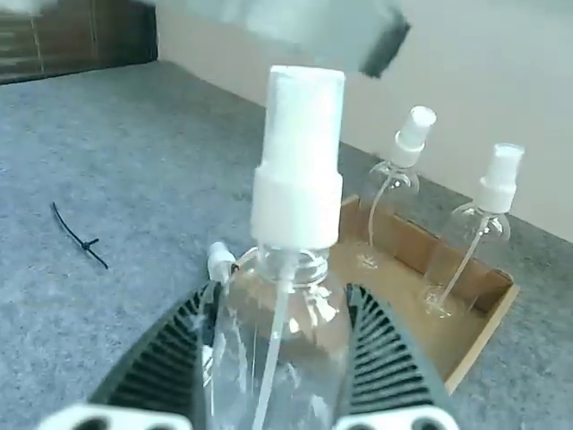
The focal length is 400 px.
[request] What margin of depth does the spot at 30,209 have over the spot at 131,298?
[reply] 2.6 inches
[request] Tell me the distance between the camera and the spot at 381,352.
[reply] 3.6 inches
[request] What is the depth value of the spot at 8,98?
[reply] 21.2 inches
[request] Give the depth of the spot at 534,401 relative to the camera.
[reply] 10.6 inches
